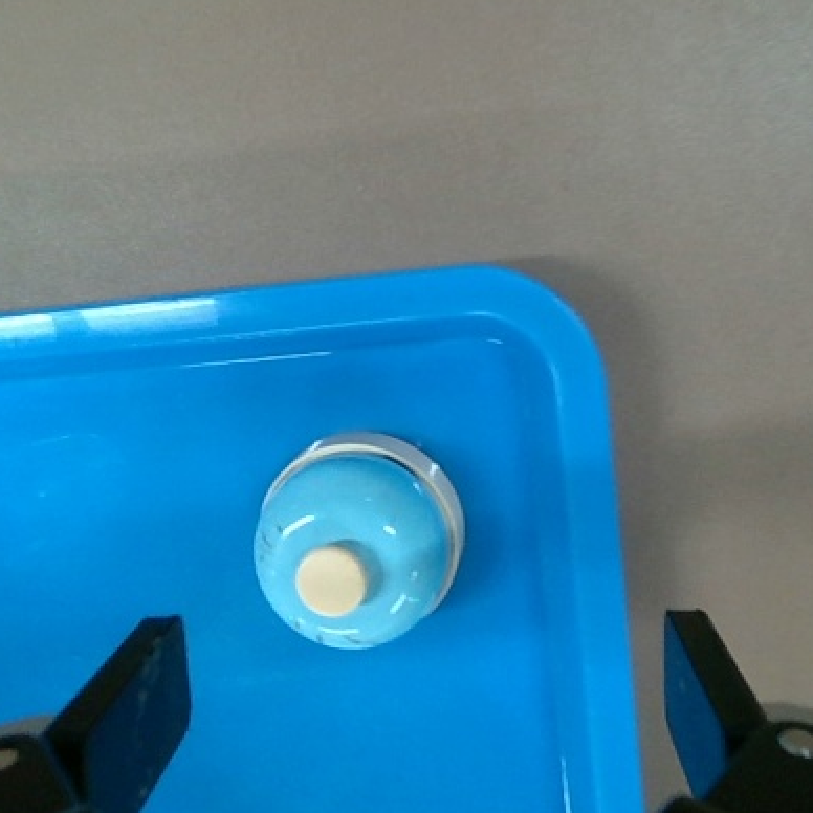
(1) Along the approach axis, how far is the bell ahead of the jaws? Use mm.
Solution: about 63 millimetres
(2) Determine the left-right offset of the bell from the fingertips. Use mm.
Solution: 24 millimetres left
